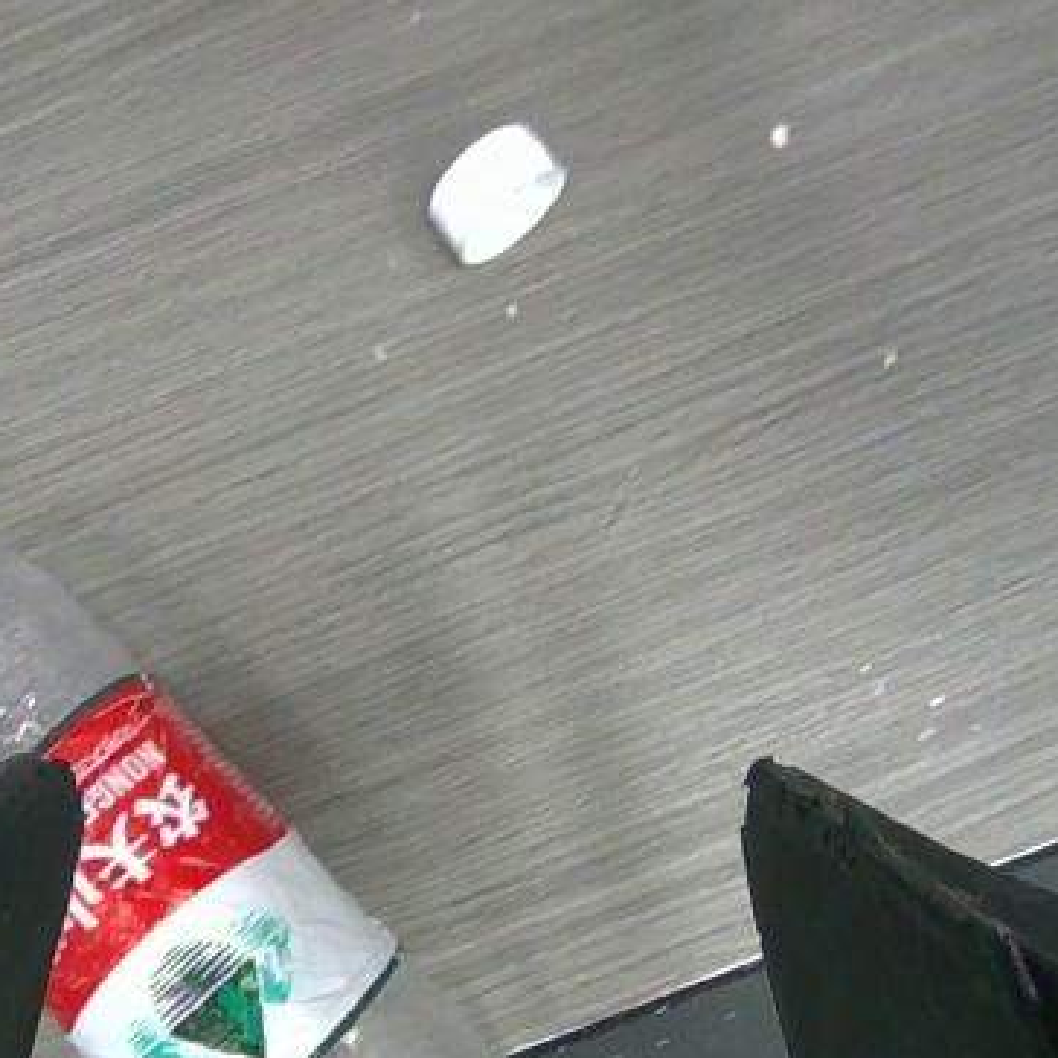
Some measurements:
Operator: Hey, which is nearer the camera, the loose white cap or the red label?
Robot: red label
Operator: How wide do my fingers need to spread to hold the loose white cap, in cm?
Robot: 3.3
